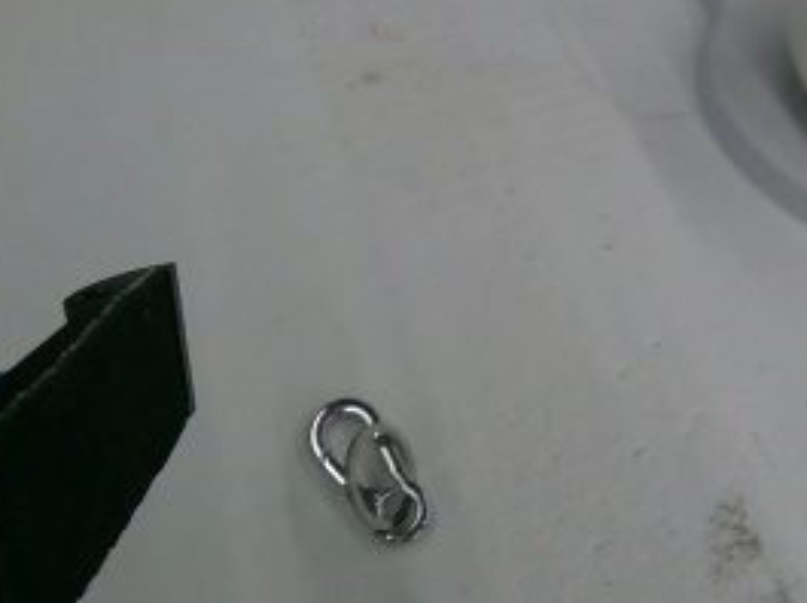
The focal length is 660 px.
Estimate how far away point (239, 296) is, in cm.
23.4
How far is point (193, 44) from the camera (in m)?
0.301
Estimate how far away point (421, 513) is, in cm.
20.0
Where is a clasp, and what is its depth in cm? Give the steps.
Position in the image: (370, 470)
Opposite edges: (322, 405), (422, 528)
Apparent size = √((422 - 322)² + (528 - 405)²) = 159 px
Actual size ≈ 4.9 cm
Distance = focal length · actual size / apparent size = 660 · 4.9 / 159 = 20.3 cm
